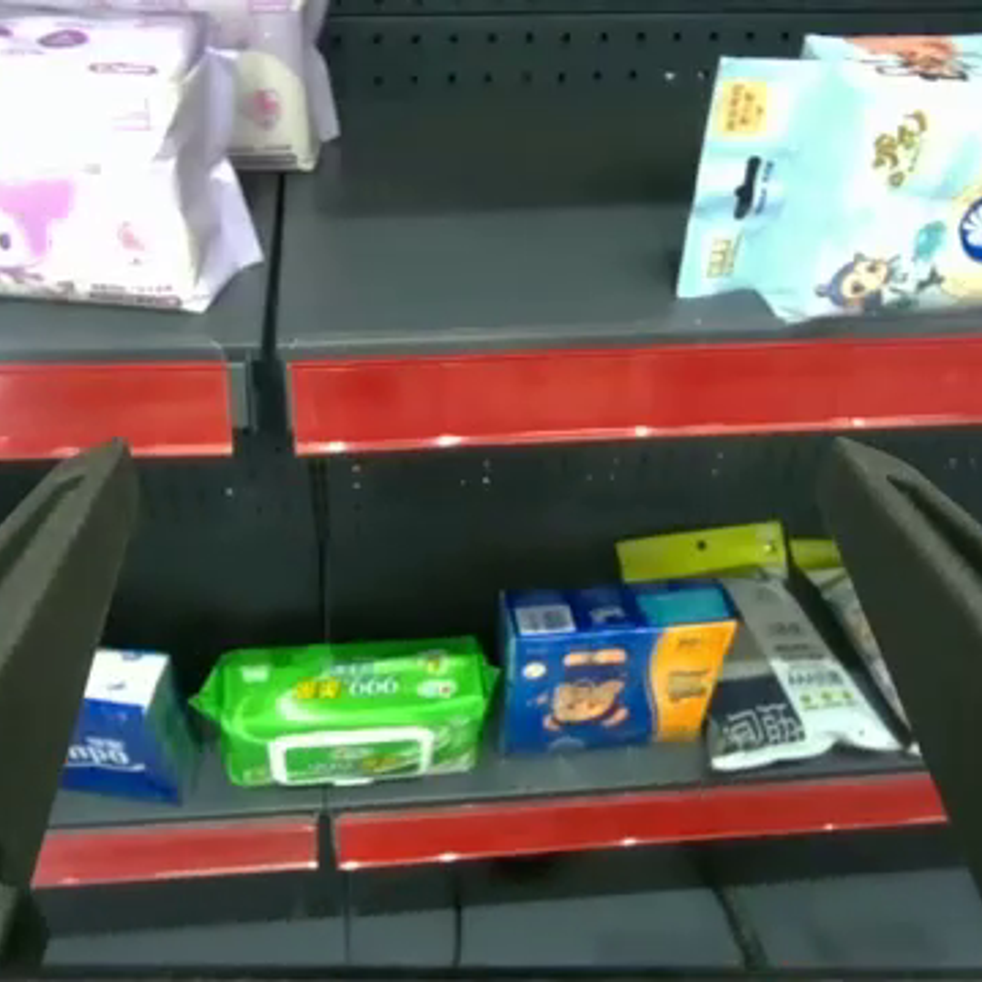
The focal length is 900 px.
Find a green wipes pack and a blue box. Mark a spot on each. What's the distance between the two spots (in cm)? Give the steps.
Green wipes pack: pixel (342, 713), depth ~ 59.6 cm
Blue box: pixel (129, 754), depth ~ 57.3 cm
Gap across the image ~ 13.5 cm
Depth gap = 59.6 - 57.3 = 2.3 cm
Total distance = sqrt(gap across the image**2 + depth gap**2) = sqrt(13.5**2 + 2.3**2) = 13.7 cm
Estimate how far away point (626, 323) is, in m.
0.390
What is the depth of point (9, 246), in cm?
36.4
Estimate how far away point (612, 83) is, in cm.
58.3
